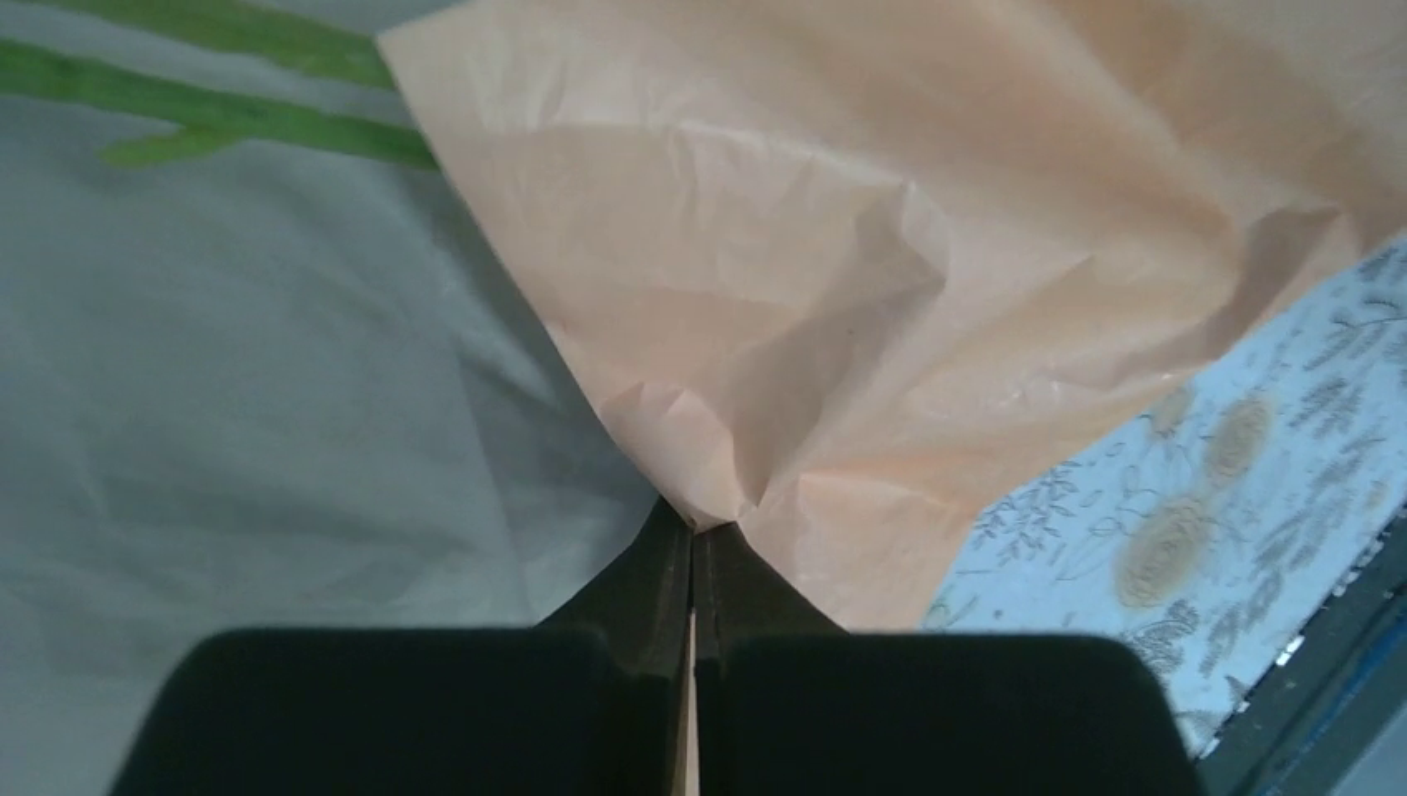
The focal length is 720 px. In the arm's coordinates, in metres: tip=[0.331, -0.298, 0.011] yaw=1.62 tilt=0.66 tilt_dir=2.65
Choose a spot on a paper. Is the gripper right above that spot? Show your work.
Paper: at (891, 228)
Going straight down, the gripper lands at: (689, 487)
Error right in the picture: about 0.032 m
Error up in the picture: about 0.055 m
Picture right, in the arm's axes = (cos(yaw), sin(yaw)) = (cos(1.62), sin(1.62)) = (-0.049, 0.999)
Picture up, in the arm's axes = (-sin(yaw), cos(yaw)) = (-0.999, -0.049)
Move = error right * picture right + error up * picture up = 0.032 * (-0.049, 0.999) + 0.055 * (-0.999, -0.049) = (-0.057, 0.029) m
Target = tip + move = (0.331, -0.298) + (-0.057, 0.029) = (0.274, -0.269) m
Distance to move = sqrt((-0.057)^2 + 0.029^2) = 0.064 m
Lined up (within 0.02 m)? 0.064 >= 0.02, so no
